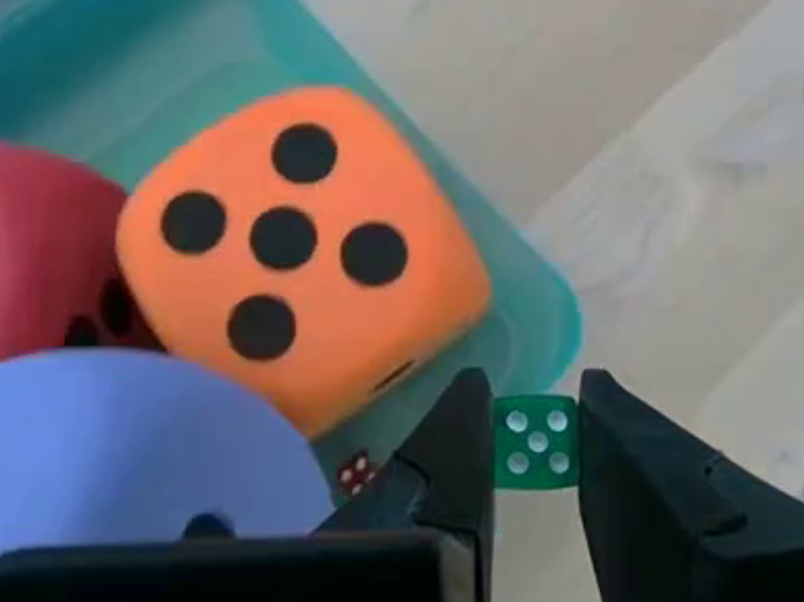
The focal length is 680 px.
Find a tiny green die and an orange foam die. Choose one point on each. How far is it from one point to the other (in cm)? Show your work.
Tiny green die: at (534, 442), depth ≈ 10.2 cm
Orange foam die: at (303, 253), depth ≈ 16.7 cm
Gap across the image ≈ 6.0 cm
Depth gap = 16.7 - 10.2 = 6.5 cm
Distance = √(gap across the image² + depth gap²) = √(6.0² + 6.5²) = 8.8 cm
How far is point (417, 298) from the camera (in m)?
0.168
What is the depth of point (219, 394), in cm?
13.7
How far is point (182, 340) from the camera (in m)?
0.161
